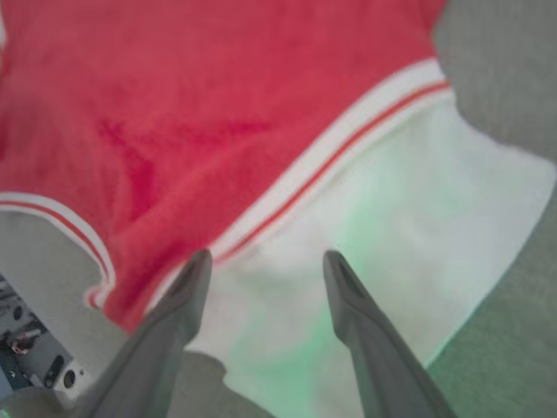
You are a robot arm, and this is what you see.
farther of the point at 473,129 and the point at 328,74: The point at 328,74
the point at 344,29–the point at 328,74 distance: 2.3 centimeters
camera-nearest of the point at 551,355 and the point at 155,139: The point at 551,355
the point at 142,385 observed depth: 5.9 centimeters
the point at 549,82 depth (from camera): 11.1 centimeters
